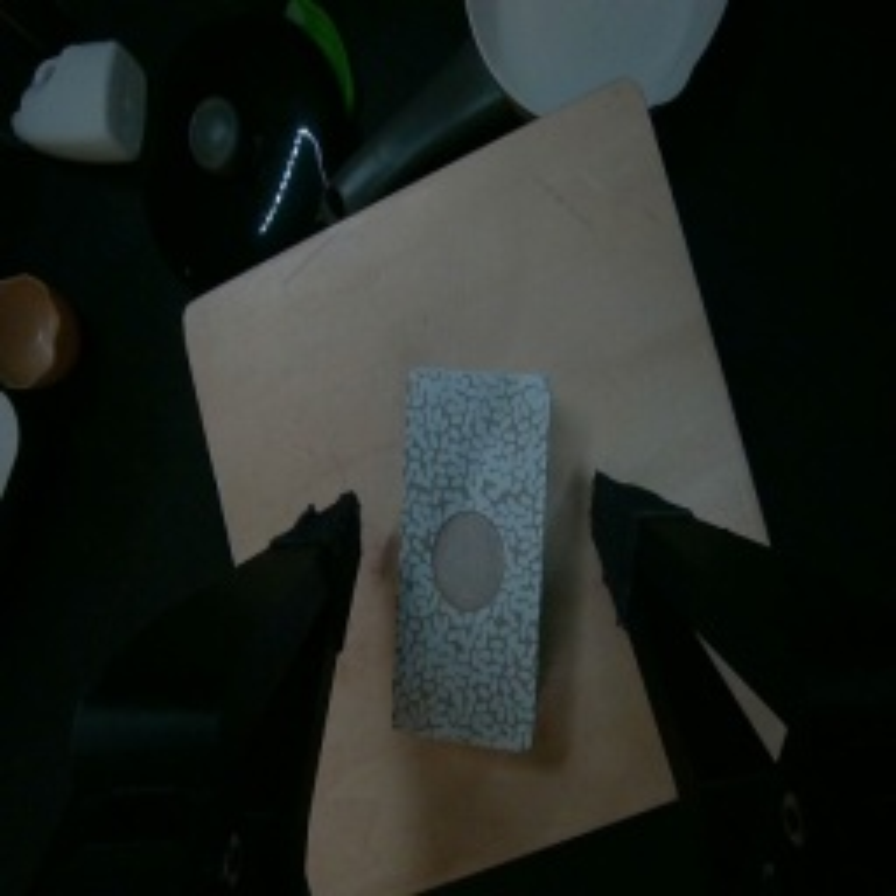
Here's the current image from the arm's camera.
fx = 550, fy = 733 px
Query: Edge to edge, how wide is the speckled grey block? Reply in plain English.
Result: The real width of the speckled grey block is roughly 1.2 inches.
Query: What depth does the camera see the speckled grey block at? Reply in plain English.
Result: Measured from the camera, the speckled grey block is 5.0 inches away.
